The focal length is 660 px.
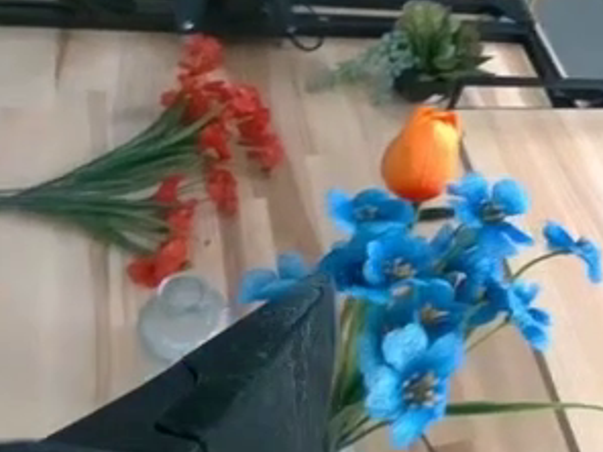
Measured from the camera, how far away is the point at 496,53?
0.774 meters

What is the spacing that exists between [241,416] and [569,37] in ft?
8.294

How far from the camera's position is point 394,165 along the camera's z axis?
0.287 meters

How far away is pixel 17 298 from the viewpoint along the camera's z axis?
0.550 metres

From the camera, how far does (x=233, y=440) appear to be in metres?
0.068

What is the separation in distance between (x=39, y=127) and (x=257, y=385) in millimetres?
619

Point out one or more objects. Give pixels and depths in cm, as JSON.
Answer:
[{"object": "orange tulip", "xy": [422, 153], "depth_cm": 27.9}]

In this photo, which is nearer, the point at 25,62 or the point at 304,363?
the point at 304,363

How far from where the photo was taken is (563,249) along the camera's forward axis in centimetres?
30.0

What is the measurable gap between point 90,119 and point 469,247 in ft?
1.627

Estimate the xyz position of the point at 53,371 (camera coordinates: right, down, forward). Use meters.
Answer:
(-0.171, 0.103, 0.524)

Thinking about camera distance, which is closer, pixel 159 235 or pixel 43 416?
pixel 43 416

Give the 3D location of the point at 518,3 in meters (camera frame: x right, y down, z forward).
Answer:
(0.287, -0.297, 0.826)

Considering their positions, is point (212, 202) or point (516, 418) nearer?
point (516, 418)

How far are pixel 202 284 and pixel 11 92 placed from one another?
0.337 m

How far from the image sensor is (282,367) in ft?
0.265

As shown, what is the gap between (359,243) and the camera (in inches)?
9.40

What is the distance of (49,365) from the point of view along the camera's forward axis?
0.525m
